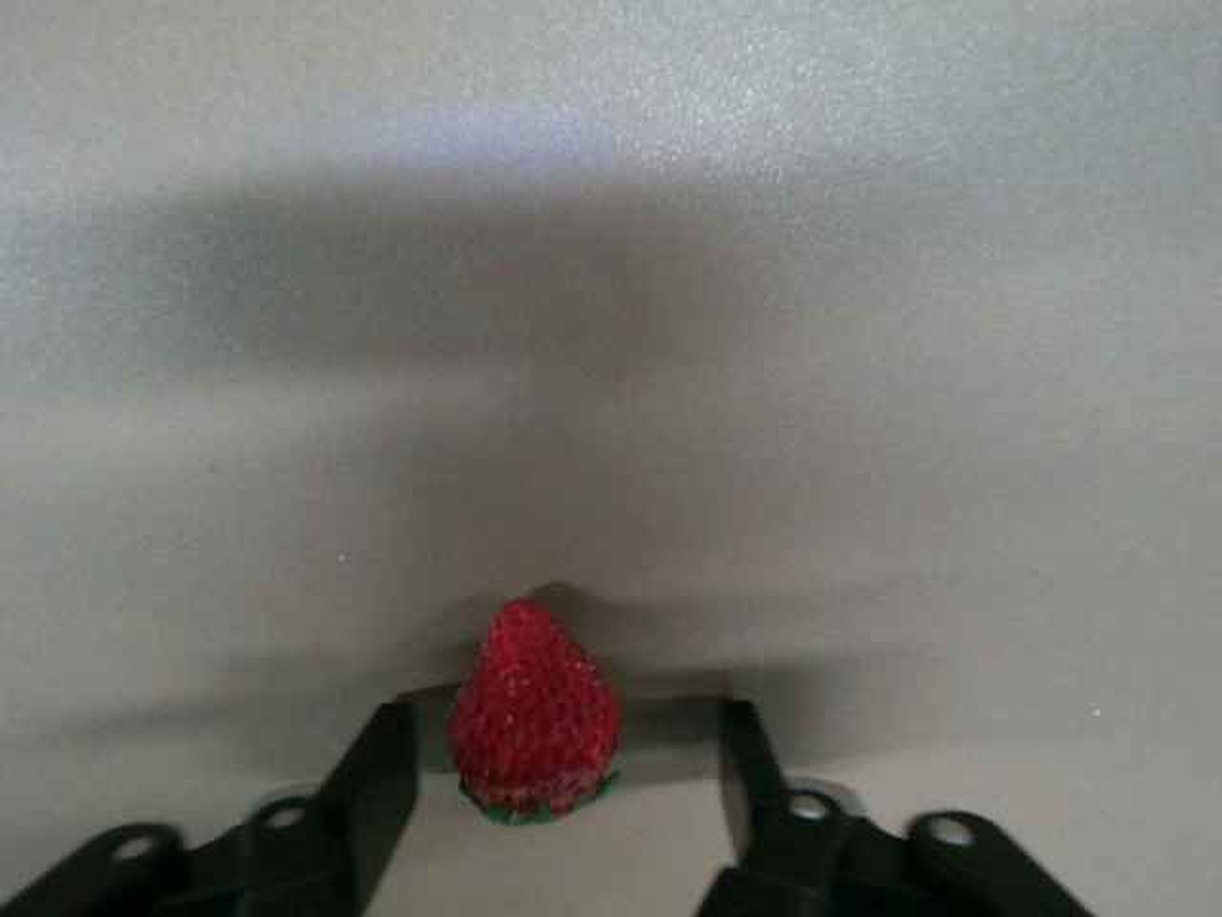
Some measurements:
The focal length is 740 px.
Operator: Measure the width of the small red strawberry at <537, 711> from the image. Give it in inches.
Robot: 1.2
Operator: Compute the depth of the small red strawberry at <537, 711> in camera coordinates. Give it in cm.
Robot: 12.9
